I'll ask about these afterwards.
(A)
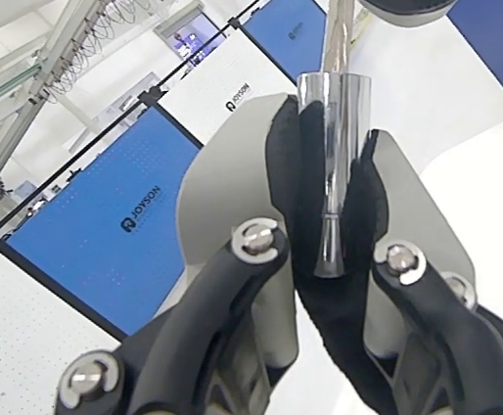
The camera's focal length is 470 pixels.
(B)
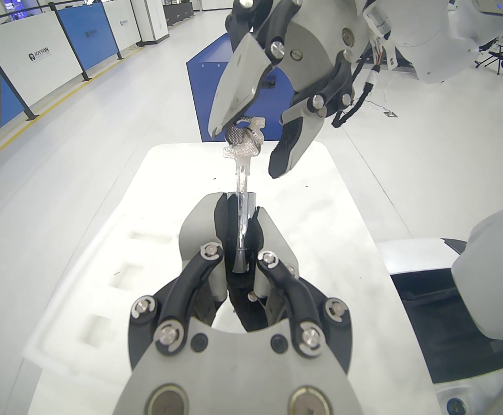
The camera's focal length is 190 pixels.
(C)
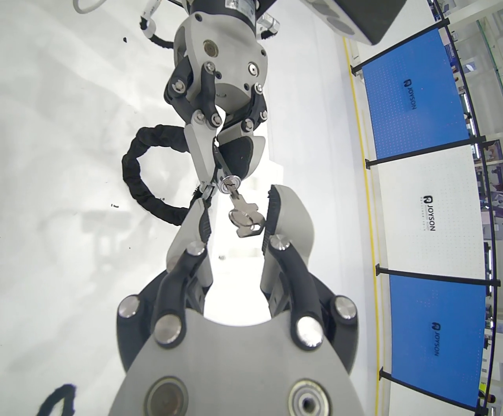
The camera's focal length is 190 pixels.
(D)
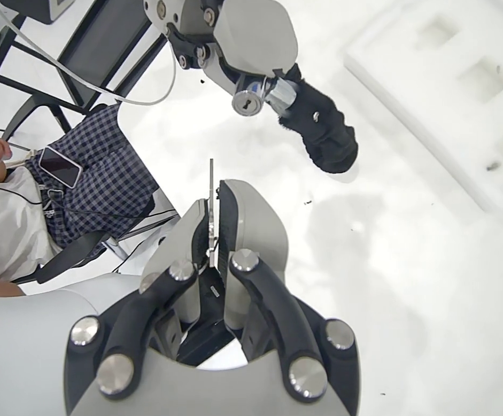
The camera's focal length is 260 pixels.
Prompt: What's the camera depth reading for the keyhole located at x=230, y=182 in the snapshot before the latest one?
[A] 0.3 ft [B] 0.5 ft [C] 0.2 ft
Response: [B]

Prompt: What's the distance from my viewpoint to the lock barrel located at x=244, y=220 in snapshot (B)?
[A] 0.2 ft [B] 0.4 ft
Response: [B]

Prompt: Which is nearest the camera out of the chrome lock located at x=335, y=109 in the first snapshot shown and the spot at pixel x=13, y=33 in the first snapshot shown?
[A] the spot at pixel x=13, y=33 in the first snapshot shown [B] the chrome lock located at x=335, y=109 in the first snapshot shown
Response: [B]

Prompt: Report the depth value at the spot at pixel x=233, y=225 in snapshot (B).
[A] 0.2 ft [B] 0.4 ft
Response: [B]

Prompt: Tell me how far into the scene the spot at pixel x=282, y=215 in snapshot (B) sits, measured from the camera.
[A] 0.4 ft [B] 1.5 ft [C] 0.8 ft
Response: [B]

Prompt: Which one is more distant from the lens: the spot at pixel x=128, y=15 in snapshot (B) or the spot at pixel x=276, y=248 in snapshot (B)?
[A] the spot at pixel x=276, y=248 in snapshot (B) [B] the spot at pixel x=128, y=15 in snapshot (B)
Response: [B]

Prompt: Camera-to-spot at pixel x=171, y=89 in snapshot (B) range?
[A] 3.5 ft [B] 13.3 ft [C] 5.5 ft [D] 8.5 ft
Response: [D]

